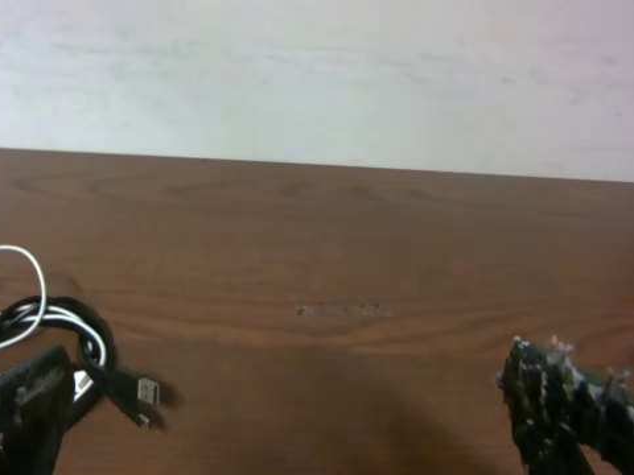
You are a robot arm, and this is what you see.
### Please report the distance between the lens and the surface at (295, 416). Measure in mm. Format: JSON
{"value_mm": 270}

### Depth of the pale wall at (284, 66) minus depth of the surface at (251, 388)? Measure in mm. Format: JSON
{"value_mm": 252}

### Range to the surface at (407, 118)? Measure in mm. Format: JSON
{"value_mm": 582}

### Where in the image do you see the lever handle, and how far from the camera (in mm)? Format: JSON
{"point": null, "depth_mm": null}

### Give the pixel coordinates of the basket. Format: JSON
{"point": null}

